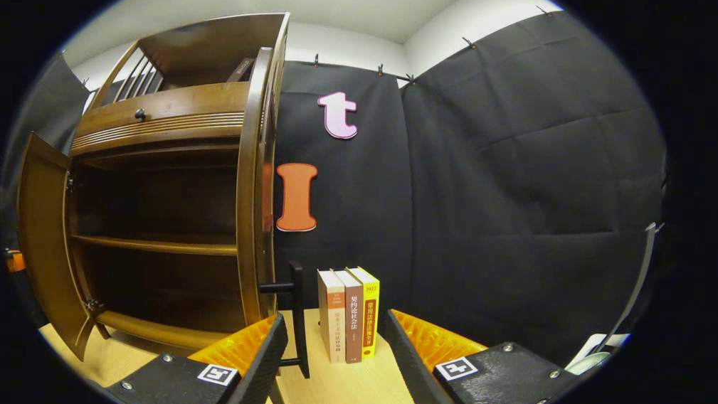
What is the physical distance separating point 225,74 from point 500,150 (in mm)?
1225

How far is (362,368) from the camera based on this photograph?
46.0cm

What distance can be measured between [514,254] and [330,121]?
1.045 meters

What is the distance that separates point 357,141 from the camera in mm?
1102

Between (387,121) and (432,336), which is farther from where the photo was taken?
(387,121)

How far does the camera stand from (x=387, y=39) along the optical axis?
5.296ft

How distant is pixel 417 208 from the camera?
3.743ft

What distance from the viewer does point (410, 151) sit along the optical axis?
1.218 metres

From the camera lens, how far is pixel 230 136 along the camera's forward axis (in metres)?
0.381

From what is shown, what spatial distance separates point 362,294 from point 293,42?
5.770ft

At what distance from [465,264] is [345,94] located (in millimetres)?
1121

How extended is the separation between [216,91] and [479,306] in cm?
116.9

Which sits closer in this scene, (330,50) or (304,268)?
(304,268)

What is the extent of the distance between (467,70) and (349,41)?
110.0cm

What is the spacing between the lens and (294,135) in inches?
38.94

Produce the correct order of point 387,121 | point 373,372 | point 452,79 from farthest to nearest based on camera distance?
point 387,121
point 452,79
point 373,372

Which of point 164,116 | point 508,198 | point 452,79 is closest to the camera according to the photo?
point 164,116

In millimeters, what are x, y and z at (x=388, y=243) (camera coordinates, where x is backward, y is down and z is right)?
(-1096, 231, 147)

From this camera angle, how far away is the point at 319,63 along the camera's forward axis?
42.91 inches

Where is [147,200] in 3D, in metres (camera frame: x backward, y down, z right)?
(-0.607, -0.013, -0.827)

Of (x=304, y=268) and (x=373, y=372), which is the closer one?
(x=373, y=372)

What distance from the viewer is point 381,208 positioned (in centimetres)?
110.4

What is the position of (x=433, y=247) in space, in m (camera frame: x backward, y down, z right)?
(-1.023, 0.243, 0.357)
